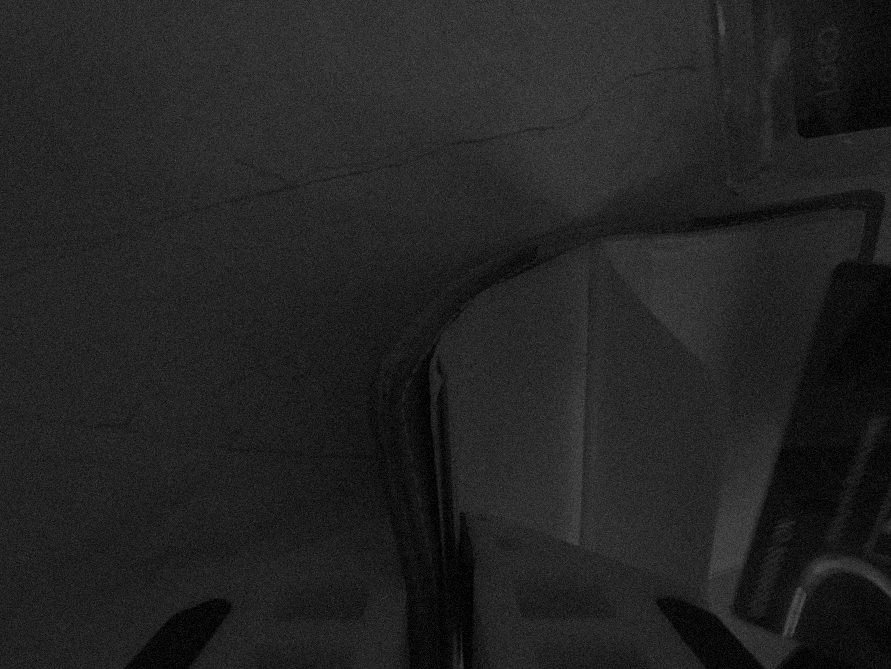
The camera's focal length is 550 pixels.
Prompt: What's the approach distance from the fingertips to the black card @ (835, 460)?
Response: 1.6 centimetres more.

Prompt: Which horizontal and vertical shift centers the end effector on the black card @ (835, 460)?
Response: I'd say 7.7 centimetres to the right and 0.4 centimetres up.

